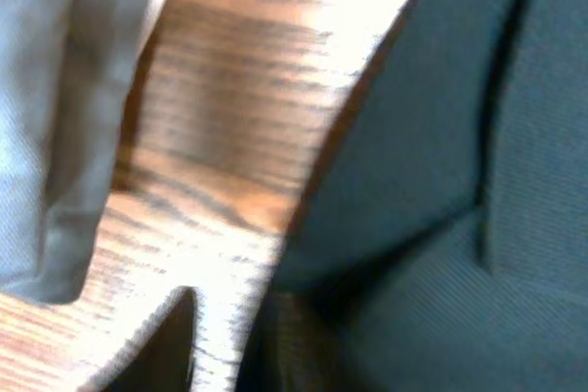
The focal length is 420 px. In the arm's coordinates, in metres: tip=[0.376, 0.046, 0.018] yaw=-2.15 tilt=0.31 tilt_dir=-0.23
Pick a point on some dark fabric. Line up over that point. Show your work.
Dark fabric: at (468, 254)
Where the gripper would land: (248, 262)
Offset right in the image ≈ 0.058 m
Offset up in the image ≈ 0.006 m
Image right, in the arm's axes = (cos(yaw), sin(yaw)) = (cos(-2.15), sin(-2.15)) = (-0.547, -0.837)
Image up, in the arm's axes = (-sin(yaw), cos(yaw)) = (0.837, -0.547)
Move = offset right × image right + offset up × image up = 0.058 × (-0.547, -0.837) + 0.006 × (0.837, -0.547) = (-0.027, -0.052) m
Goal = tip + move = (0.376, 0.046) + (-0.027, -0.052) = (0.349, -0.006) m
Length of the move = √((-0.027)² + (-0.052)²) = 0.059 m
Lined up to begin with (within 0.02 m)? 0.059 ≥ 0.02, so no
